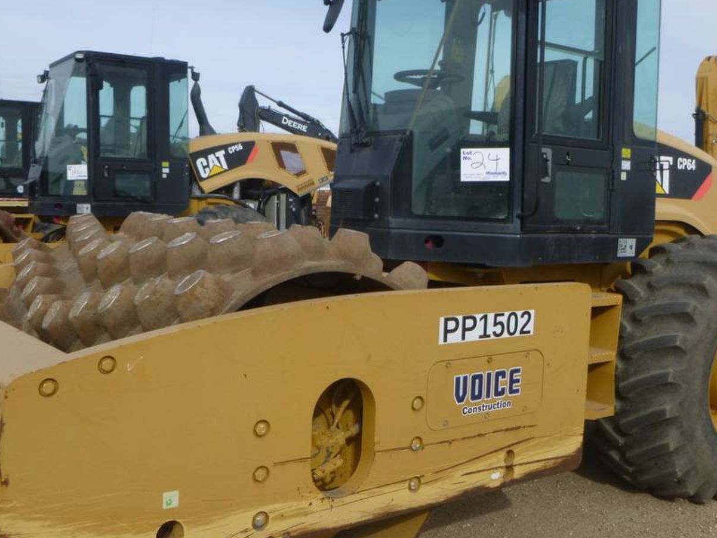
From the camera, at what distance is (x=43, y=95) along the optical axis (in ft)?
33.0

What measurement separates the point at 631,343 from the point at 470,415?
1.25m

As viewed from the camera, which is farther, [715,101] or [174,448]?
[715,101]

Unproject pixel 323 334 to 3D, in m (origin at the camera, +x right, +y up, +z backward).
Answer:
(-0.10, -0.18, -2.40)

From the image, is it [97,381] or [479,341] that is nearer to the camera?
[97,381]

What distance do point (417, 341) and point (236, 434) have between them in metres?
0.68

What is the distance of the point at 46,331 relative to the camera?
270 centimetres

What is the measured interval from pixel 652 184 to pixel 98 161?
685 centimetres

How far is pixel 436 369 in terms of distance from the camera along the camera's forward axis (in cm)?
272

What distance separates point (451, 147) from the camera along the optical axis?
366 centimetres

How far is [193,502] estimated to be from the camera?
7.13 ft

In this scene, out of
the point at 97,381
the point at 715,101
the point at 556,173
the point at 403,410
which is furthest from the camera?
the point at 715,101

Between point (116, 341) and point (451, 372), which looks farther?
point (451, 372)

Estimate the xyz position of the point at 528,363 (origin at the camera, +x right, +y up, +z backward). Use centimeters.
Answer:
(59, -33, -302)

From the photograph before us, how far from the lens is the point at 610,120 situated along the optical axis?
3838mm

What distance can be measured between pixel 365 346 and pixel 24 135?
12.3m

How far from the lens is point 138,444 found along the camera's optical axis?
81.7 inches

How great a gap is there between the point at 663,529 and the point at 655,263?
119cm

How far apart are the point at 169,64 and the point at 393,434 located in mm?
7819

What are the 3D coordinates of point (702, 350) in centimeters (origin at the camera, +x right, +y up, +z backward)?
(150, -36, -378)

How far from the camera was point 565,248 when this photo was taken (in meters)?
3.66

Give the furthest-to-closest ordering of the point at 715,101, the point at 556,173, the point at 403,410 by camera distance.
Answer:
1. the point at 715,101
2. the point at 556,173
3. the point at 403,410

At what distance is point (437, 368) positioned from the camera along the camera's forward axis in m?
2.72
